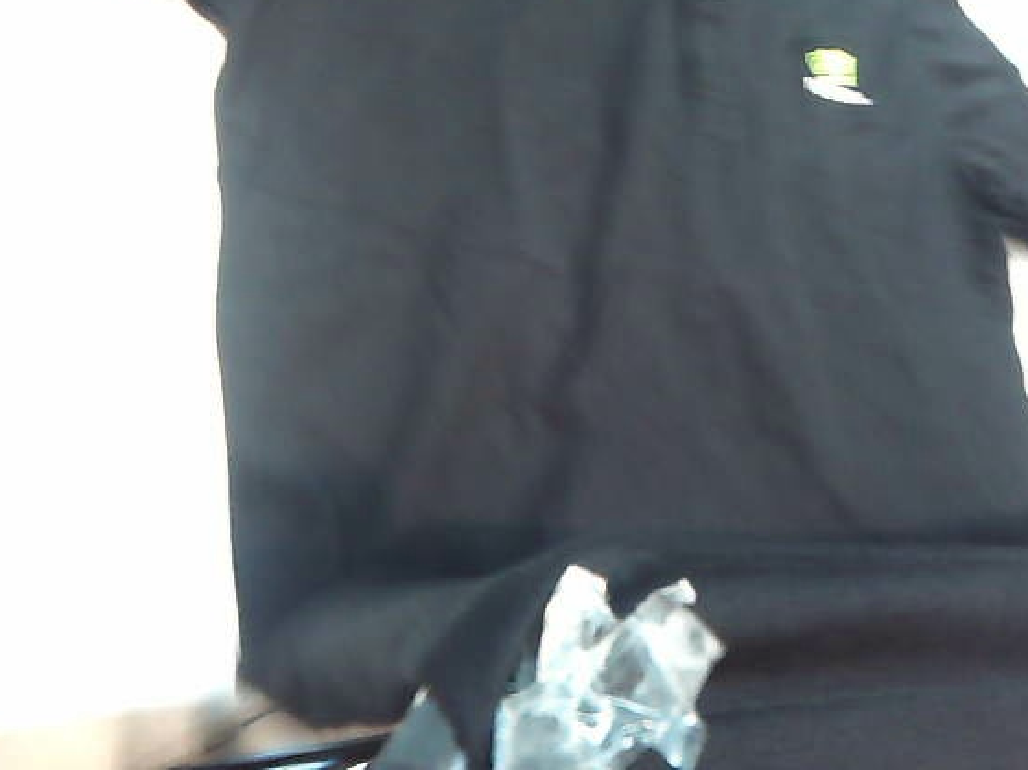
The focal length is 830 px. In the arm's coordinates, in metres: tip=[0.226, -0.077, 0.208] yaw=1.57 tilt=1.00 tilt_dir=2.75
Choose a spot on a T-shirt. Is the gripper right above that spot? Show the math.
T-shirt: pixel (623, 190)
Spot straight below the gripper: (203, 664)
Error right in the picture ≈ 0.133 m
Error up in the picture ≈ 0.196 m
Picture right, in the arm's axes = (cos(yaw), sin(yaw)) = (cos(1.57), sin(1.57)) = (0.001, 1.000)
Picture up, in the arm's axes = (-sin(yaw), cos(yaw)) = (-1.000, 0.001)
Move = error right * picture right + error up * picture up = 0.133 * (0.001, 1.000) + 0.196 * (-1.000, 0.001) = (-0.196, 0.133) m
Goal = tip + move = (0.226, -0.077) + (-0.196, 0.133) = (0.030, 0.056) m
Length of the move = sqrt((-0.196)^2 + 0.133^2) = 0.237 m
Lined up (within 0.02 m)? 0.237 >= 0.02, so no
